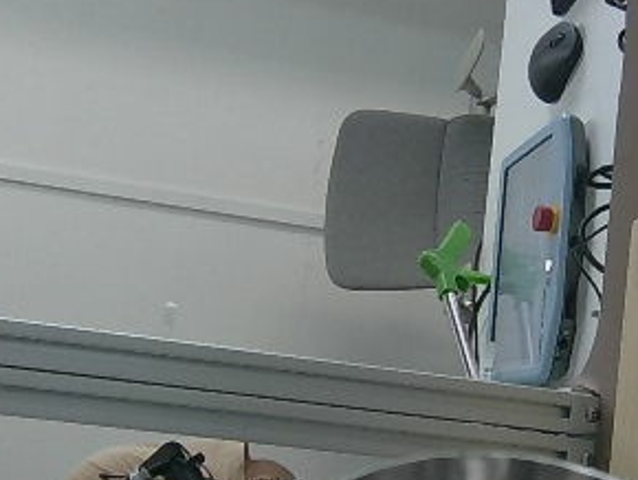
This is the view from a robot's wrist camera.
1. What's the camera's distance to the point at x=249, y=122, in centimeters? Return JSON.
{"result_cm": 285.0}
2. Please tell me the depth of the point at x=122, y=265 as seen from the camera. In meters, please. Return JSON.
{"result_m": 2.714}
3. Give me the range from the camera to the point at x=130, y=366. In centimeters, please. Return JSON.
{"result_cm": 72.3}
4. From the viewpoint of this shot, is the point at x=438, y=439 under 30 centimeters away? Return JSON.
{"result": false}
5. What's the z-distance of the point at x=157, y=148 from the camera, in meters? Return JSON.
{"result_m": 2.804}
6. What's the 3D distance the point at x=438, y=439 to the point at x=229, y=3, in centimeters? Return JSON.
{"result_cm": 237.5}
